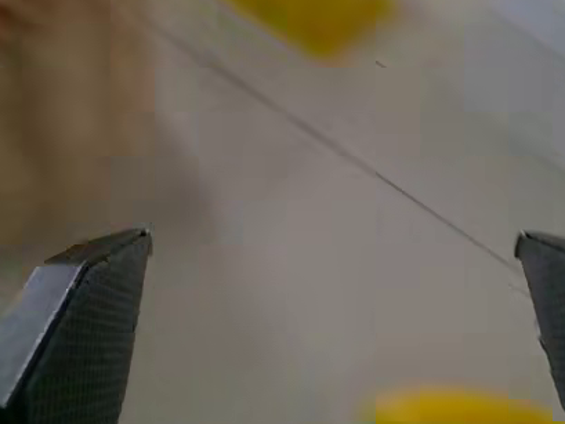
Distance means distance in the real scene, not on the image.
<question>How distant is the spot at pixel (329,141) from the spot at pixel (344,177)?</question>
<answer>1.2 inches</answer>
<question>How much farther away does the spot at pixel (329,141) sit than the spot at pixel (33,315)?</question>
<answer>10.4 inches</answer>
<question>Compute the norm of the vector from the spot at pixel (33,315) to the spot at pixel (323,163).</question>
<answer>10.2 inches</answer>
